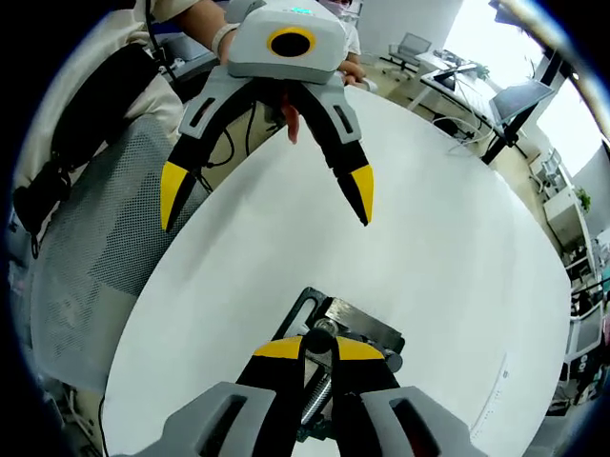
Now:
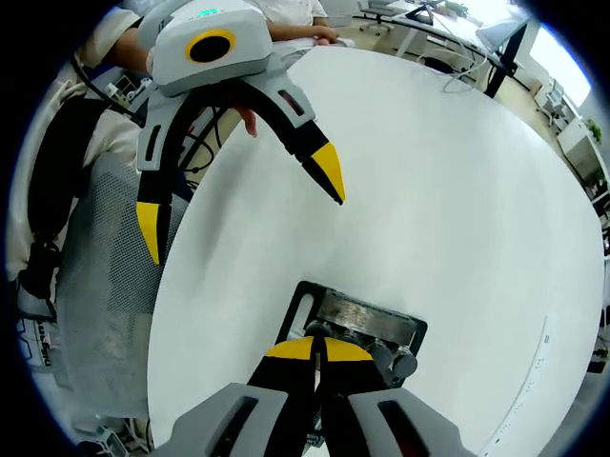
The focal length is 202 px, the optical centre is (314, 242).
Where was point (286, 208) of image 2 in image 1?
[302, 222]
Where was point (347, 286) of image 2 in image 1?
[348, 296]
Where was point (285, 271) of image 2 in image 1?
[292, 275]
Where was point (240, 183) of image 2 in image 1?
[264, 188]
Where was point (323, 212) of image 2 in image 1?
[334, 232]
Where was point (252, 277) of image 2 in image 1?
[260, 274]
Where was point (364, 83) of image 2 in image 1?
[384, 130]
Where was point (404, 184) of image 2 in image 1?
[402, 224]
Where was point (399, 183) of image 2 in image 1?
[398, 222]
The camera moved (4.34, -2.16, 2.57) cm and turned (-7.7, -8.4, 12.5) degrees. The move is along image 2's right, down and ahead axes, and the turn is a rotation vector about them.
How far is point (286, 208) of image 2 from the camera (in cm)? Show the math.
Same point in image 1: (302, 222)
Lens distortion: small
Without the rotation = (302, 222) rotated by (7.7, 8.4, -12.5) degrees = (324, 194)
Parallax in x = 324 - 286 = 38 px
Pixels from centre = 324 - 314 = 10 px
Depth = (focal length · move right - pixels from centre · move ahead) / parallax = (202 · 4.34 - 10 · 2.57) / 38 = (876.68 - 25.7) / 38 = 850.98 / 38 = 22.4 cm
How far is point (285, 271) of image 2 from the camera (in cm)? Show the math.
Same point in image 1: (292, 275)
Lens distortion: small
Without the rotation = (292, 275) rotated by (7.7, 8.4, -12.5) degrees = (326, 248)
Parallax in x = 326 - 285 = 41 px
Pixels from centre = 326 - 314 = 12 px
Depth = (focal length · move right - pixels from centre · move ahead) / parallax = (202 · 4.34 - 12 · 2.57) / 41 = (876.68 - 30.84) / 41 = 845.84 / 41 = 20.6 cm
